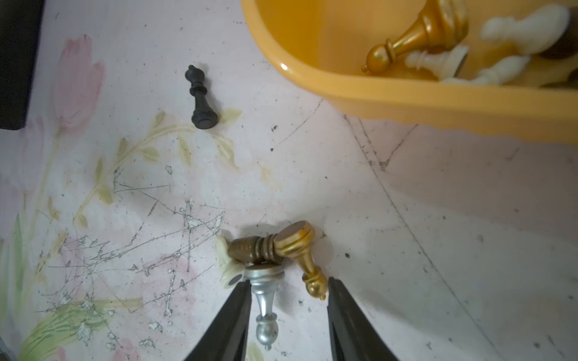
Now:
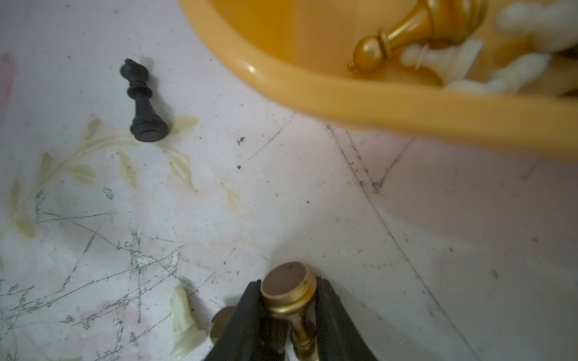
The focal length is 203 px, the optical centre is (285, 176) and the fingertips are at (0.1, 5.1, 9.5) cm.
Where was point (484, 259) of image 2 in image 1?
[471, 226]
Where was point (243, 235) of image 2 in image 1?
[272, 203]
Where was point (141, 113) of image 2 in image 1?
[199, 106]
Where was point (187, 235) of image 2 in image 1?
[229, 203]
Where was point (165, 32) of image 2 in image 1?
[219, 43]
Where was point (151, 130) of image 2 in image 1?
[207, 119]
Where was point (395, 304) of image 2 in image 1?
[394, 262]
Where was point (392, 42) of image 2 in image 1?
[396, 49]
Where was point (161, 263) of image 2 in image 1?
[207, 225]
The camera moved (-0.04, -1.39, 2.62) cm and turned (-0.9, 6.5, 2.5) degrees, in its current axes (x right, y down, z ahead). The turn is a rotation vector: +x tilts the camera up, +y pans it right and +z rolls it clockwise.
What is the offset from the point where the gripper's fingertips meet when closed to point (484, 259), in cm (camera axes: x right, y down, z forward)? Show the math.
In image 1: (471, 226)
Lens distortion: small
Corrected for the turn = (471, 226) rotated by (0.9, -6.5, -2.5) degrees = (434, 211)
Parallax in x = 434 - 484 = -50 px
Pixels from centre = 434 - 285 = 149 px
Depth = (focal length * move right - pixels from centre * move ahead) / parallax = (203 * (-0.04) - 149 * 2.62) / (-50) = (-8.12 - 390.38) / (-50) = -398.5 / (-50) = 8.0 cm
Right of the camera ~ 7.8 cm
Down from the camera ~ 3.1 cm
Offset = (right, down, depth) - fingertips = (7.8, 3.1, 8.0) - (0.1, 5.1, 9.5) = (7.7, -2.0, -1.5) cm
Between the fingers? no
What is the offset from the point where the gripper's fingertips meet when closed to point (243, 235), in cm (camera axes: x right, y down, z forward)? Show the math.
In image 1: (272, 203)
Lens distortion: small
Corrected for the turn = (272, 203) rotated by (0.9, -6.5, -2.5) degrees = (250, 201)
Parallax in y = 201 - 235 = -34 px
Pixels from centre = 201 - 176 = 25 px
Depth = (focal length * move down - pixels from centre * move ahead) / parallax = (203 * (-1.39) - 25 * 2.62) / (-34) = (-282.17 - 65.5) / (-34) = -347.67 / (-34) = 10.2 cm
Right of the camera ~ -2.1 cm
Down from the camera ~ 2.8 cm
Offset = (right, down, depth) - fingertips = (-2.1, 2.8, 10.2) - (0.1, 5.1, 9.5) = (-2.2, -2.3, 0.7) cm
Between the fingers? no
